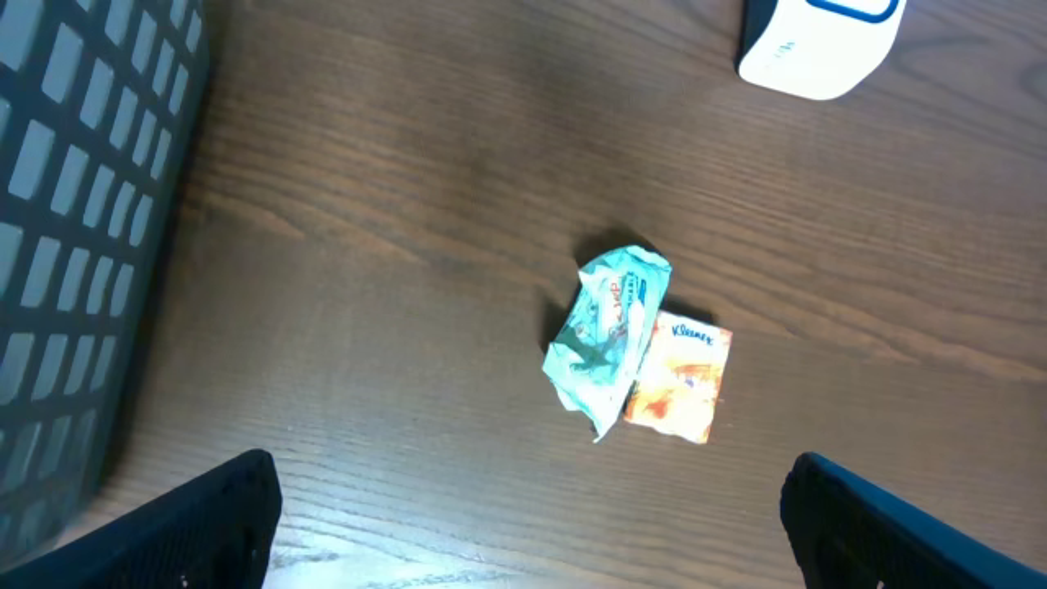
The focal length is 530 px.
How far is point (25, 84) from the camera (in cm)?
17.0
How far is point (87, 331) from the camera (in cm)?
23.8
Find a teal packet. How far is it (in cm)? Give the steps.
Location: (597, 349)
Endpoints: (573, 410), (638, 248)
Size in pixels = sqrt((638 - 573)^2 + (410 - 248)^2) = 175 px
Physical size ≈ 10.9 cm
Depth = focal length * physical size / size in pixels = 530 * 10.9 / 175 = 33.0 cm
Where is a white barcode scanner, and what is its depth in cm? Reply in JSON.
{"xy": [815, 41], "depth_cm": 35.7}
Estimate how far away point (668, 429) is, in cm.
33.0
